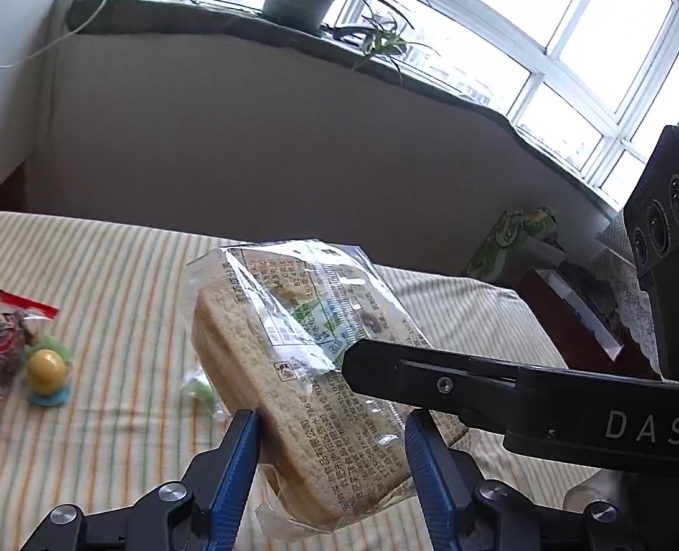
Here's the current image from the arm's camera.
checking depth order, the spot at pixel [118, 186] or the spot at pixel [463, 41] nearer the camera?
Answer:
the spot at pixel [118, 186]
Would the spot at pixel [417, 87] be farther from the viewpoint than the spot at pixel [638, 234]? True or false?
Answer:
true
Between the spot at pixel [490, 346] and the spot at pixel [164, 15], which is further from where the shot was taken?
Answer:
the spot at pixel [164, 15]
